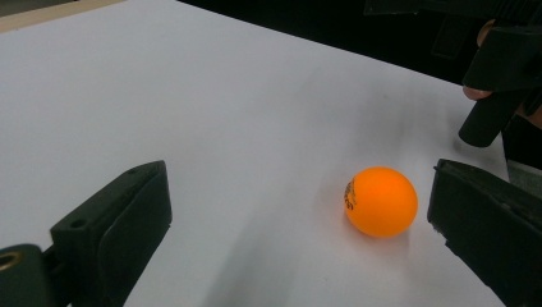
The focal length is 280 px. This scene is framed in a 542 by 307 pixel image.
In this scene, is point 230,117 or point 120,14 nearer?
point 230,117

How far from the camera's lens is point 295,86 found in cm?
28.2

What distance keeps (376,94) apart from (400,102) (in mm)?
26

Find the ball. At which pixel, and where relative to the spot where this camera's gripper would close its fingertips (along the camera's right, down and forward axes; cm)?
[382,200], offset (4.9, 1.7, 3.1)

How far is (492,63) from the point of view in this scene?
0.10 meters

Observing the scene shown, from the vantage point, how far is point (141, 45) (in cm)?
30.9

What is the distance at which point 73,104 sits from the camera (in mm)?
224

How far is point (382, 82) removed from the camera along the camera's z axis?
1.018ft

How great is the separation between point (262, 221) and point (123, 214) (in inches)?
4.29

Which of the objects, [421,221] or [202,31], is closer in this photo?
[421,221]

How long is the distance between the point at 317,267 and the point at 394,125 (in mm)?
161

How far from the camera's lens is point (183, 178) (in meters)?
0.18

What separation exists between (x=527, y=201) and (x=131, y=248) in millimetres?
91

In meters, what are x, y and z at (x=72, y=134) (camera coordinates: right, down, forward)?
(-0.144, -0.014, 0.199)

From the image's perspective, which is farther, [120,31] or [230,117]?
[120,31]

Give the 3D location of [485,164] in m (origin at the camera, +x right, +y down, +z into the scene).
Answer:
(0.179, 0.009, 0.230)

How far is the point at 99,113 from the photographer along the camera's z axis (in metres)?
0.22

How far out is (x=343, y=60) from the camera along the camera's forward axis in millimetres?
337
